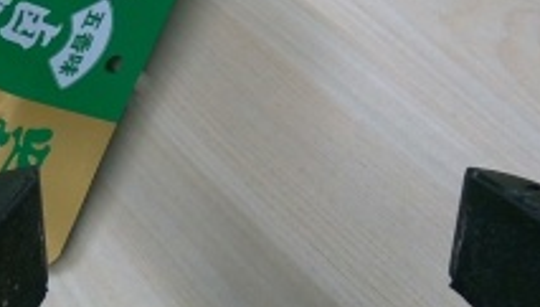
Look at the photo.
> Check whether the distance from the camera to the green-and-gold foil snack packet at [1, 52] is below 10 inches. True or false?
True.
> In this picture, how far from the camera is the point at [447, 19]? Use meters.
Its depth is about 0.213 meters.
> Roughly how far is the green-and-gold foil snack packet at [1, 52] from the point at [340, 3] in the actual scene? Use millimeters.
Roughly 139 millimeters.
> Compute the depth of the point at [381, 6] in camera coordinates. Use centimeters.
Depth: 21.8 centimeters.
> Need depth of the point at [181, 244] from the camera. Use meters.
Its depth is about 0.187 meters.
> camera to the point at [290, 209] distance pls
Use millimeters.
It's roughly 189 millimeters from the lens.
